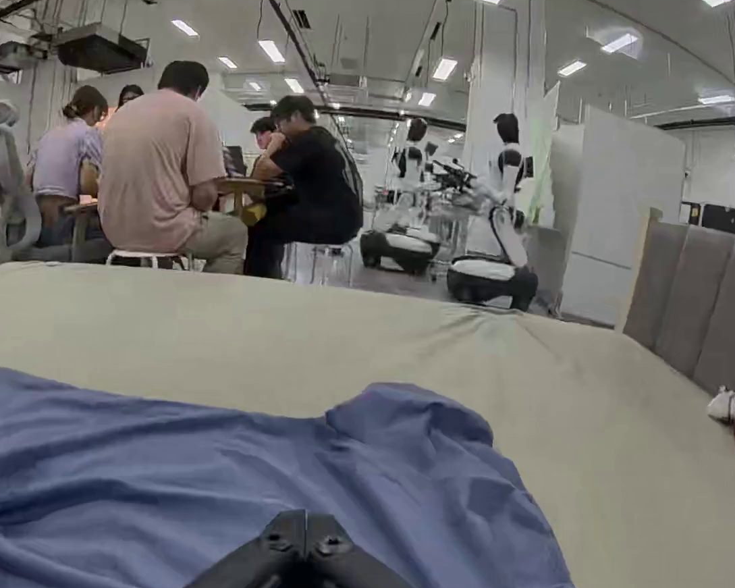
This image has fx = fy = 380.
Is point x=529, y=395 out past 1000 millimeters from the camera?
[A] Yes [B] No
B
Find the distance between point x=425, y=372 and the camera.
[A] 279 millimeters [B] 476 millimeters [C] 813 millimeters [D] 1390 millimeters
B
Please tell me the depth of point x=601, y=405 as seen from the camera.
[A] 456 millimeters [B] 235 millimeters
A
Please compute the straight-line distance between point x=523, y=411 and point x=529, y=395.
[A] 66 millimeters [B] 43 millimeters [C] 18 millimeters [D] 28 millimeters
B
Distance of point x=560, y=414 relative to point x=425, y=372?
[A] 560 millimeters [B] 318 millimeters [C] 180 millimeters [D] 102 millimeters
C
